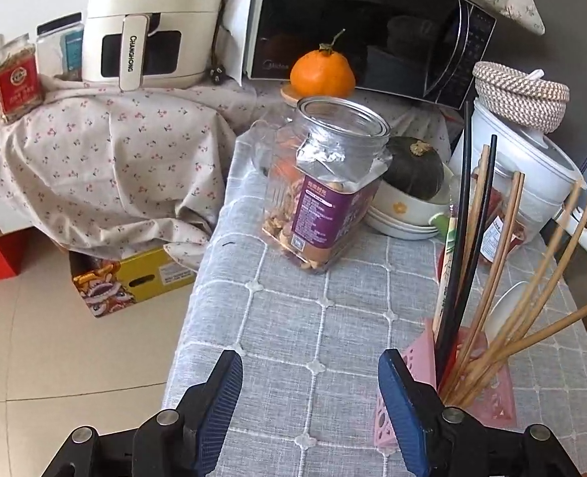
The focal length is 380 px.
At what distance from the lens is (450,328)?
177mm

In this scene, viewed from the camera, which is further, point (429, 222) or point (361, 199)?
point (429, 222)

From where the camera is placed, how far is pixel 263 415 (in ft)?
0.731

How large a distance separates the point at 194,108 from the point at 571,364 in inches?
27.75

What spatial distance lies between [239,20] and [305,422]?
0.534 meters

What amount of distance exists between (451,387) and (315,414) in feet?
0.380

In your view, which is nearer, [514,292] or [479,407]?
[479,407]

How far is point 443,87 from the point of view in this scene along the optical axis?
20.33 inches

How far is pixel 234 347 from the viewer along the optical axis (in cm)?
26.2

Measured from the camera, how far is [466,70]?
48.5 cm

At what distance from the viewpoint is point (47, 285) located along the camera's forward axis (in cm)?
59.7

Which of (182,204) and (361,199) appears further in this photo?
(182,204)

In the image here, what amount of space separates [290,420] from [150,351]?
1.456 feet

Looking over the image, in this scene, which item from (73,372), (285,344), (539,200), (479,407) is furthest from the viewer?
(73,372)

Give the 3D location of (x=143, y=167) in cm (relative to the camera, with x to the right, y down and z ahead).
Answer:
(-25.2, -12.6, 47.0)

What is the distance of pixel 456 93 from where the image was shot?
53.1 cm

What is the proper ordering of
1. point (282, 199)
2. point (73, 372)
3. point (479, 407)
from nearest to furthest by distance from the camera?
1. point (479, 407)
2. point (282, 199)
3. point (73, 372)

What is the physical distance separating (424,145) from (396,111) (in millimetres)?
264

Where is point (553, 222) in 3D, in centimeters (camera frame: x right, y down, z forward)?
(59.6, -6.2, 52.9)

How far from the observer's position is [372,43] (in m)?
0.437

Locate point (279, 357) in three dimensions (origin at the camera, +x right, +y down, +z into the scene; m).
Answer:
(-0.014, 0.106, 0.264)

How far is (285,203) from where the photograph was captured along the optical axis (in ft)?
0.995

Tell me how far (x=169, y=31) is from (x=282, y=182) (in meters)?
0.339
